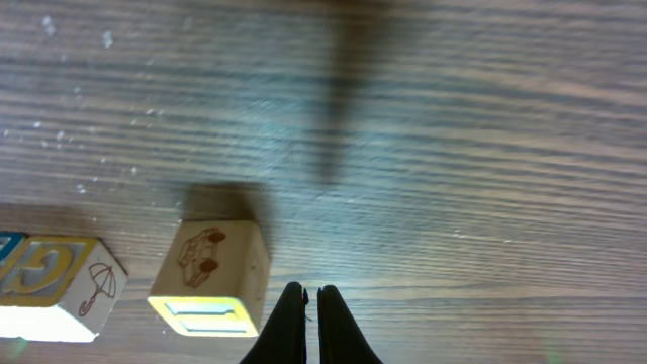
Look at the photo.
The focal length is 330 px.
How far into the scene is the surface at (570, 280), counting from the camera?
Approximately 13.8 cm.

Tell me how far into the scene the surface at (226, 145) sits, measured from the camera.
Approximately 9.7 cm.

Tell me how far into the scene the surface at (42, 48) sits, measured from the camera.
Approximately 7.8 cm.

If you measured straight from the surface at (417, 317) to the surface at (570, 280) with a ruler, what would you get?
Approximately 7.0 cm.

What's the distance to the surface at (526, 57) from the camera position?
Approximately 7.5 cm.

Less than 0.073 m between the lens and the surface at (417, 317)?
No.

